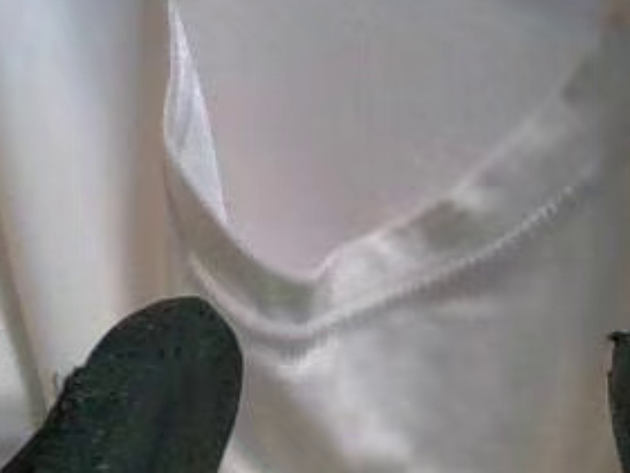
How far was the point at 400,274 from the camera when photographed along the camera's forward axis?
24.3 centimetres

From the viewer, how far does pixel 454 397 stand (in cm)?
24.7

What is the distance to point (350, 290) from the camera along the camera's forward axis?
24.8 cm

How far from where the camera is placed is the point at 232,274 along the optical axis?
260mm

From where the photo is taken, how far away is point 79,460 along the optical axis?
68mm
